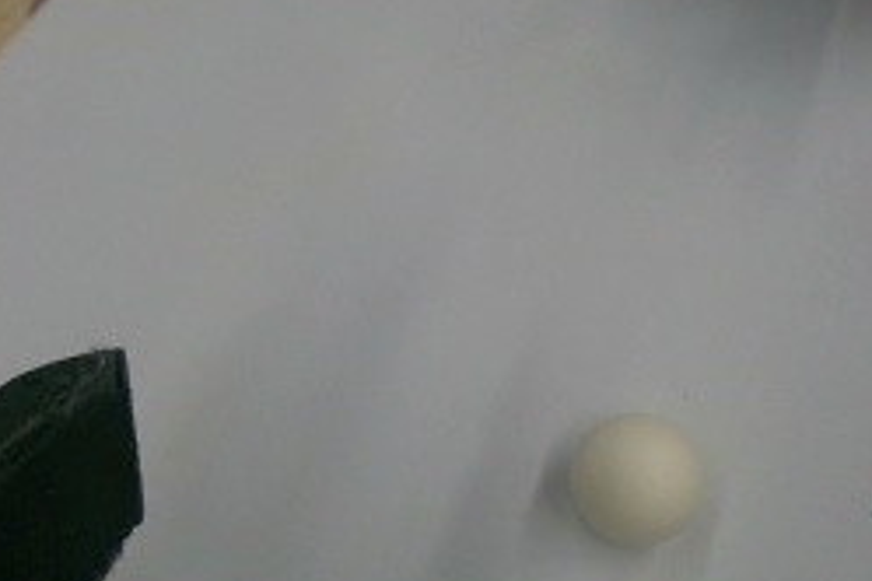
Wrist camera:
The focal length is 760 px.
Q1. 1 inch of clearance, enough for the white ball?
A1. No.

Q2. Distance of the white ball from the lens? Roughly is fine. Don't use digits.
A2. Nine inches.

